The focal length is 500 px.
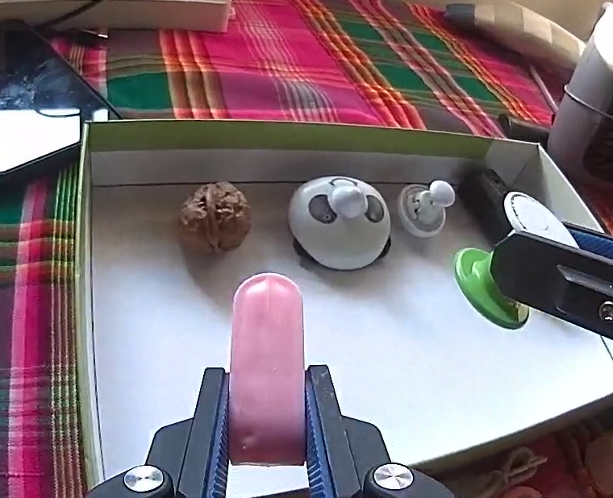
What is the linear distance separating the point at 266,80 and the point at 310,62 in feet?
0.19

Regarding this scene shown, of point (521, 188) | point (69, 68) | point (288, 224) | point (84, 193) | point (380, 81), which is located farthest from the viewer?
point (380, 81)

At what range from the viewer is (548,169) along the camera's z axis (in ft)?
0.84

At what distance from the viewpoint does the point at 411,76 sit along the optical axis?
1.188 feet

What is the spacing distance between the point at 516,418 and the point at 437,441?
41mm

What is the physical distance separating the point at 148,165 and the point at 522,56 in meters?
0.43

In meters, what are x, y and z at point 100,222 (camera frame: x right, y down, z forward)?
(-0.083, -0.011, 0.189)

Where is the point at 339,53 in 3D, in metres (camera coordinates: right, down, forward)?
(0.027, -0.148, 0.356)

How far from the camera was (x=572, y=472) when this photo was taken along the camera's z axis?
0.561 feet

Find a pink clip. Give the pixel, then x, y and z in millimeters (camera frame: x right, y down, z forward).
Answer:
[266, 352], at (-9, 24, 115)

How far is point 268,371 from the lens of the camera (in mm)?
113

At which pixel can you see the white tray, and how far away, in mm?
(345, 352), 182 mm

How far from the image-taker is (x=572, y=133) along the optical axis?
11.62 inches

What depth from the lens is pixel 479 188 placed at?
0.24 meters

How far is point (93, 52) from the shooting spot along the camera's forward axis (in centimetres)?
27.8

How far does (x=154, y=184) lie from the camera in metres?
0.21

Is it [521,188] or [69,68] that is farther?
[521,188]

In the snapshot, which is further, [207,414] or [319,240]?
[319,240]

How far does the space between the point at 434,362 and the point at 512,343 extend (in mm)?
45
